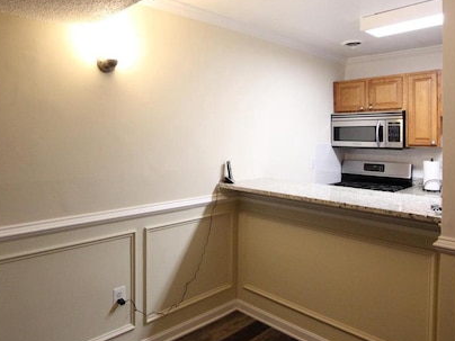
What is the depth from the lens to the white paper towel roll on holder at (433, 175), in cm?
356.9
